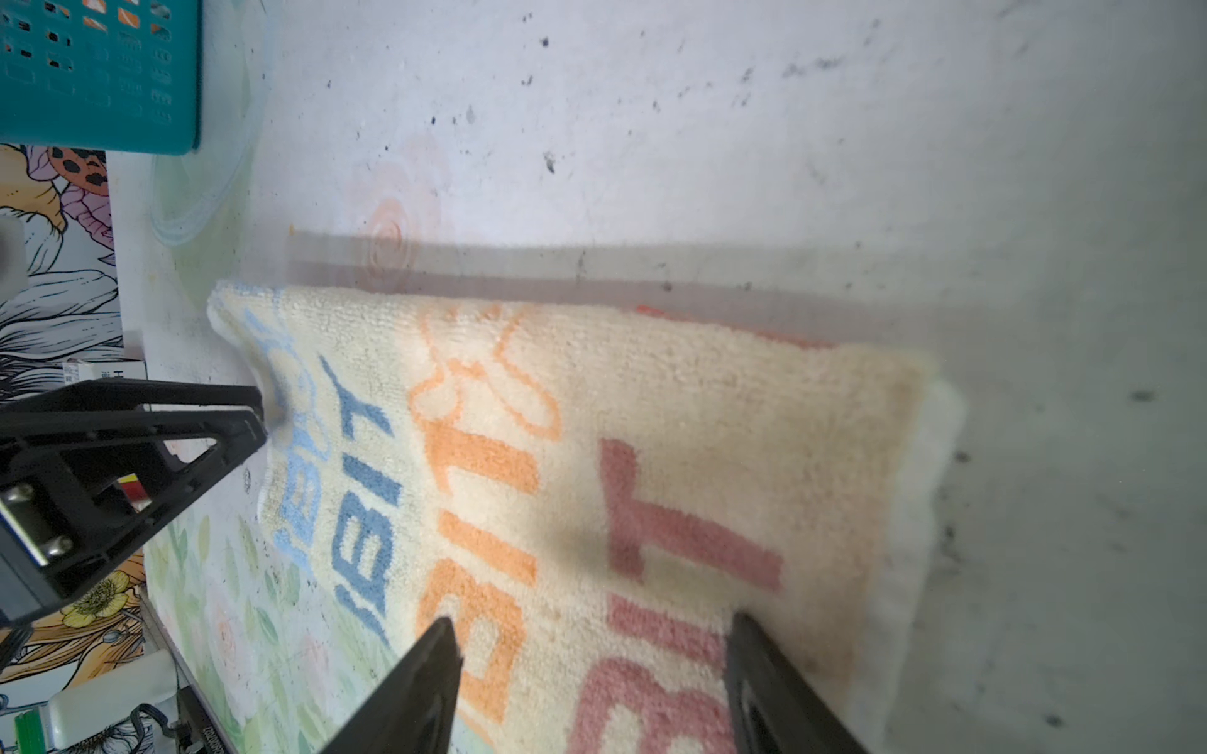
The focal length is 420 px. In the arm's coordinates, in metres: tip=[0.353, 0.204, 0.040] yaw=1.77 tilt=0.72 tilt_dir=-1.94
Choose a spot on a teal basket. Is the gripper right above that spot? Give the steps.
Teal basket: at (98, 61)
Where the gripper would land: (626, 603)
Error right in the image: about -0.311 m
Error up in the image: about 0.209 m
Image right, in the arm's axes = (cos(yaw), sin(yaw)) = (cos(1.77), sin(1.77)) = (-0.198, 0.980)
Image up, in the arm's axes = (-sin(yaw), cos(yaw)) = (-0.980, -0.198)
Move = error right * image right + error up * image up = -0.311 * (-0.198, 0.980) + 0.209 * (-0.980, -0.198) = (-0.143, -0.346) m
Target = tip + move = (0.353, 0.204) + (-0.143, -0.346) = (0.210, -0.142) m
Length of the move = sqrt((-0.143)^2 + (-0.346)^2) = 0.374 m
Lined up (within 0.02 m)? 0.374 >= 0.02, so no
